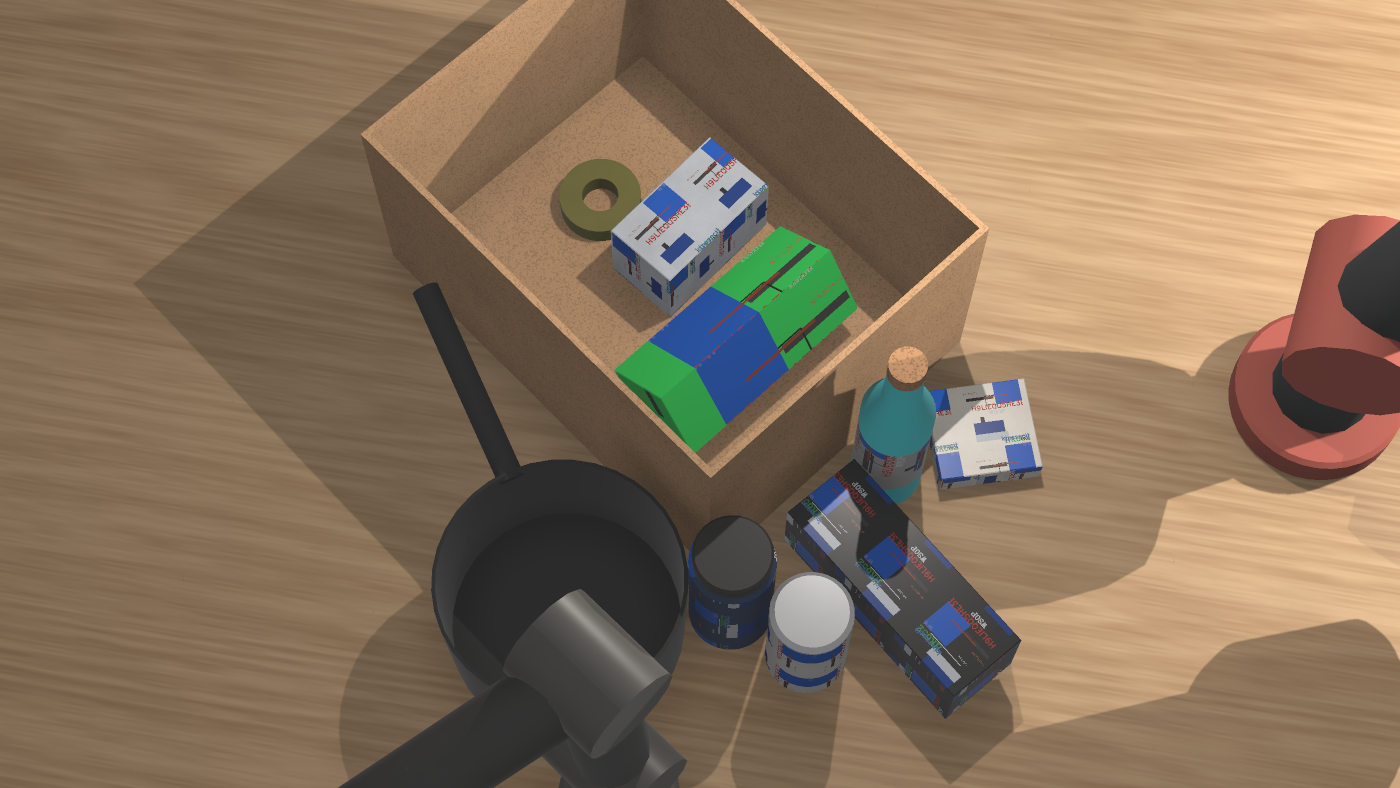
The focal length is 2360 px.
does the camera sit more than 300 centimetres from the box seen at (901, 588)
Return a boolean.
False

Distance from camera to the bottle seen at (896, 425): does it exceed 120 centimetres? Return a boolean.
True

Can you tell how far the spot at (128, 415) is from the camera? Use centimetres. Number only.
201

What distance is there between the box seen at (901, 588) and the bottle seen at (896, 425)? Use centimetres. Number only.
14

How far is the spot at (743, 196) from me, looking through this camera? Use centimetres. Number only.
200

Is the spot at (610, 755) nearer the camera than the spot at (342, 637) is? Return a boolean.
True

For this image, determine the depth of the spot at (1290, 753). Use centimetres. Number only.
190

